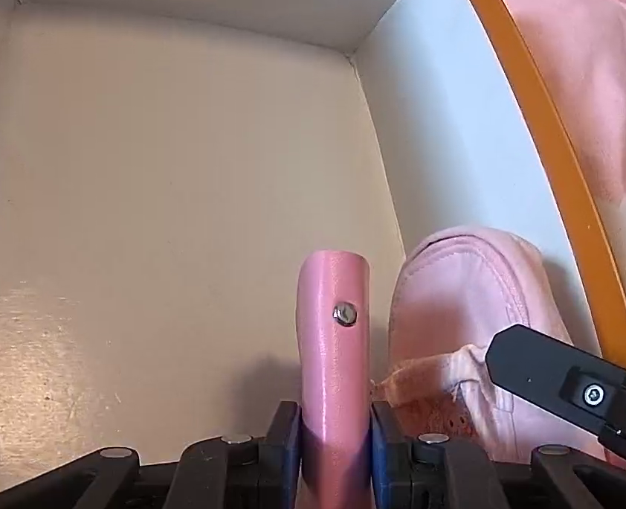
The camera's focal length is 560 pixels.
[request] The surface at (33, 45) and the pink notebook seen at (334, 351): which of them is farther from the lens?
[reply] The surface at (33, 45)
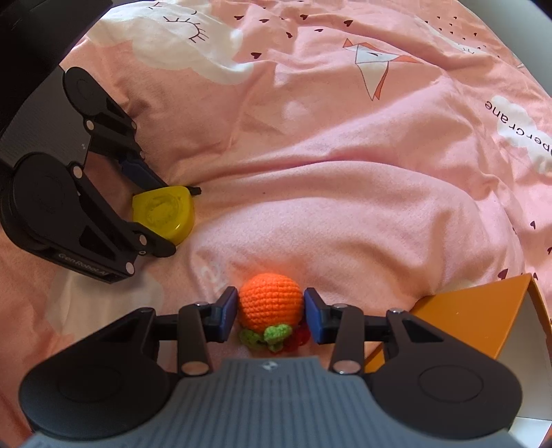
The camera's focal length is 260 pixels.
[request] The crocheted orange seen at (270, 302) and the surface at (240, 137): which of them is farther from the lens?
[reply] The surface at (240, 137)
